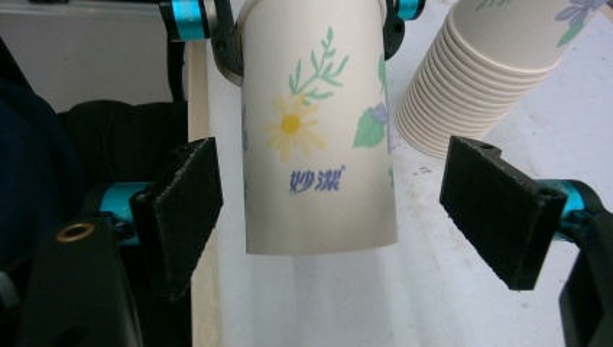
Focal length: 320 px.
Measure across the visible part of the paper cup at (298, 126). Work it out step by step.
Actual span ≈ 4.6 cm
Edge pixels: (243, 128), (387, 123)
Apparent span = √((387 - 243)² + (128 - 123)²) = 144 px
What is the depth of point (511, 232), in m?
0.071
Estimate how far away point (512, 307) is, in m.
0.203
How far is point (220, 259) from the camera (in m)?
0.197
